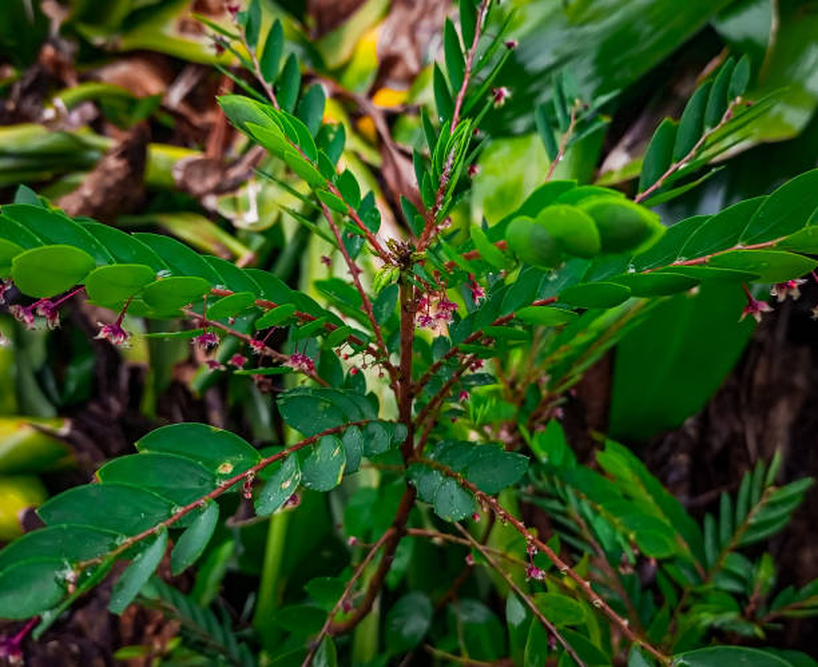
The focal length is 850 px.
Quick question, how long is the dark green leaf at pixel 138,574?
Answer:
18 mm
Let me know the length of the broad green leaf at pixel 107,508.
Answer:
25 mm
